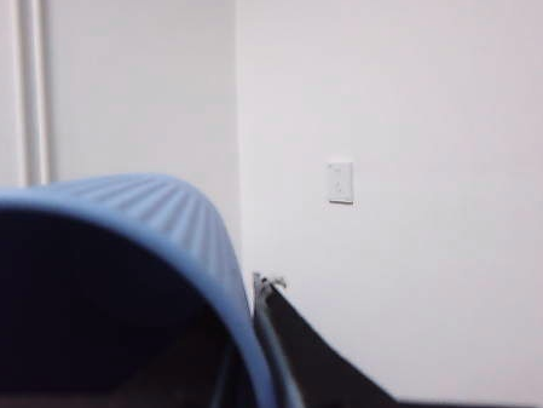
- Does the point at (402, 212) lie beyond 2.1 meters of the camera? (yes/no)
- no
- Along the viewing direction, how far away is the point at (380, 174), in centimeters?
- About 105.2 centimeters.
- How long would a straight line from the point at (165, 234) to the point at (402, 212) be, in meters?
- It comes to 0.948 meters.
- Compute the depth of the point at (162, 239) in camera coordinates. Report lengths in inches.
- About 3.8 inches.
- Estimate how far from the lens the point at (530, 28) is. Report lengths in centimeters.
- It's roughly 83.7 centimeters from the lens.
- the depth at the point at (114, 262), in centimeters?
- I'd estimate 18.9 centimeters.
